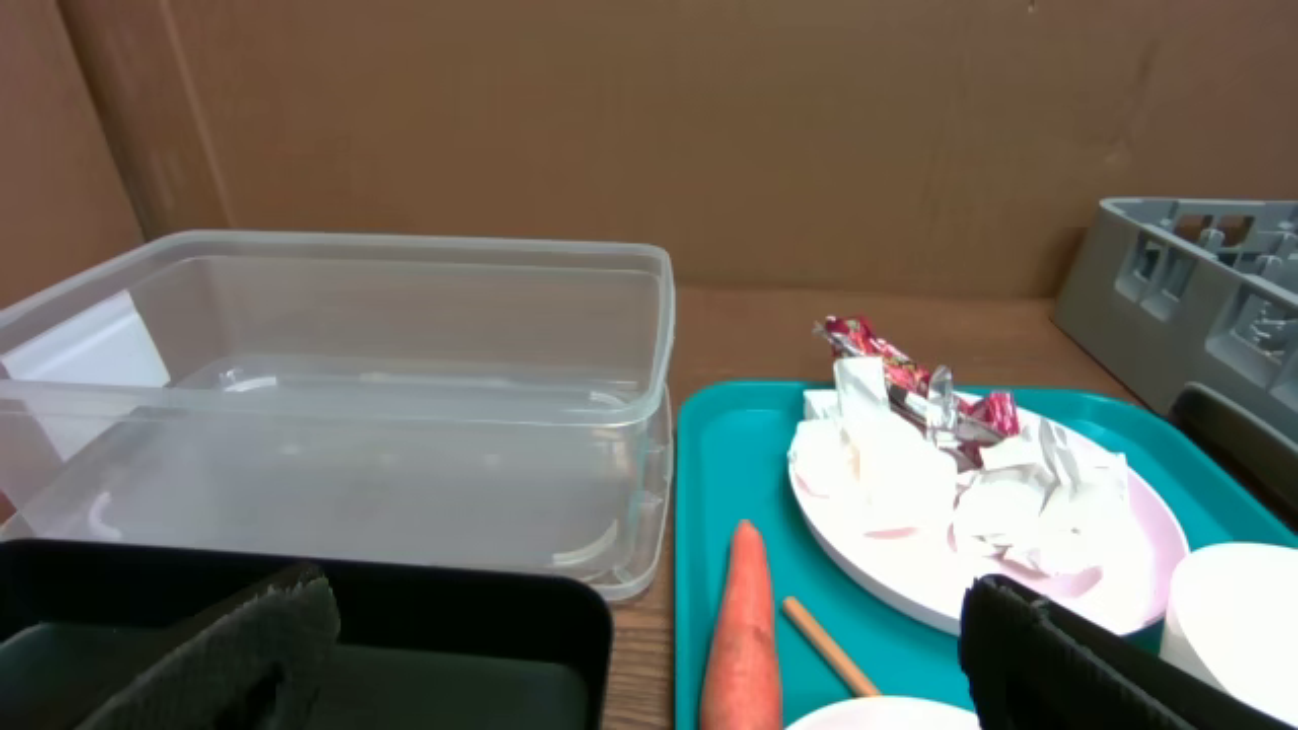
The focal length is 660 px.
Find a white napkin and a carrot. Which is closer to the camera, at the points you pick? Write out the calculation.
White napkin: pixel (1043, 503), depth ~ 32.2 cm
Carrot: pixel (741, 682), depth ~ 23.6 cm
Depths: 23.6 < 32.2
Closer: carrot
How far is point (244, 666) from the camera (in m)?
0.07
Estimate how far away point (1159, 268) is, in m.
0.46
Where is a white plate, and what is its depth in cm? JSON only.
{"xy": [907, 566], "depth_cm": 31.0}
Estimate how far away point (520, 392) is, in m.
0.45
